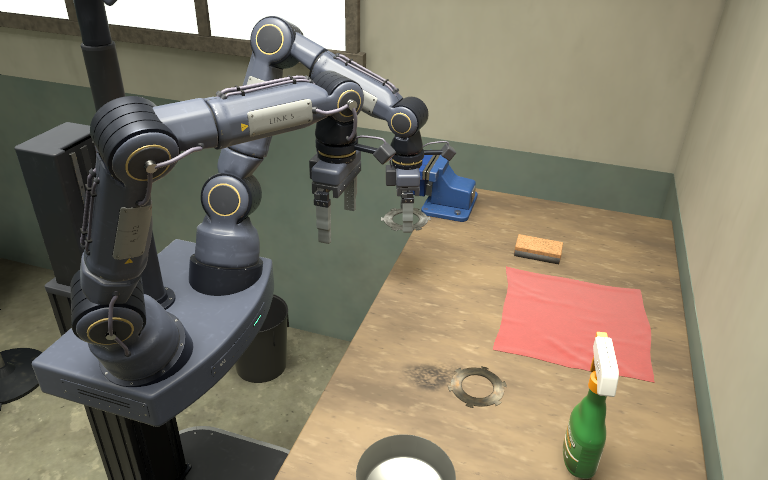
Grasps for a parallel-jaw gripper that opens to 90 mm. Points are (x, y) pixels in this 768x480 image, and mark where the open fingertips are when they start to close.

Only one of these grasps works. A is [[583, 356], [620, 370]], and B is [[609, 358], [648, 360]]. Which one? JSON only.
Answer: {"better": "A", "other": "finger_hits_object"}

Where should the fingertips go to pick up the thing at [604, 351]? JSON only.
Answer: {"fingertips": [[584, 365], [620, 369]]}

